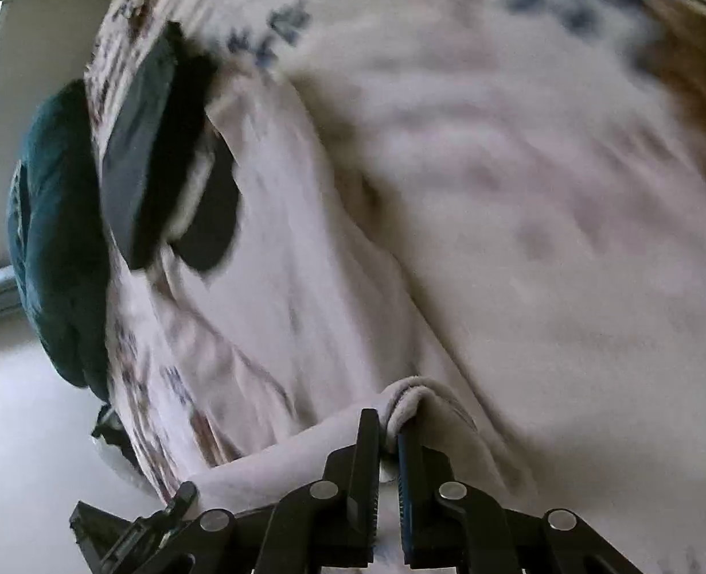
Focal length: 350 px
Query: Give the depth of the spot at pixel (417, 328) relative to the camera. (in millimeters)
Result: 157 millimeters
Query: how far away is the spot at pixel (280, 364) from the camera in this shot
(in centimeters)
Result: 21.6 centimeters
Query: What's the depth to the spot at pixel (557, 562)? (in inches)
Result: 1.7 inches
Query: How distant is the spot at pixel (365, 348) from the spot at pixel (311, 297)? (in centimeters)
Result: 4.4 centimeters
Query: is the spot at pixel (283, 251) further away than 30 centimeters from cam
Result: no
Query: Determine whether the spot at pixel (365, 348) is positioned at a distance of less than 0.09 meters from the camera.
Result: no
